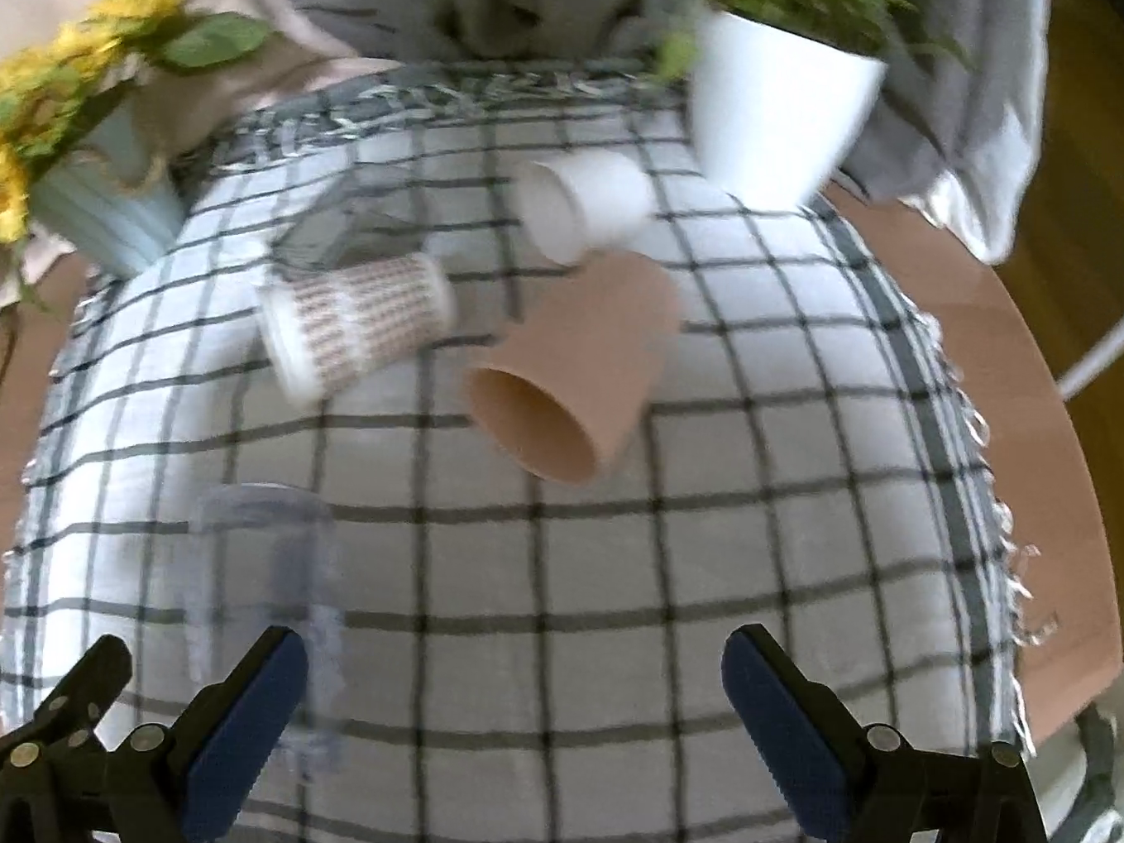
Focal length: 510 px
Operator: If this image were shown on a transparent display and viewed from its back, is the small white cup located at [577, 203] to the right or left of the flower vase located at [126, 189]?
Robot: left
Operator: If the image centre were the origin and the x-axis pointed left, would the flower vase located at [126, 189]'s x value be negative or positive?
Robot: positive
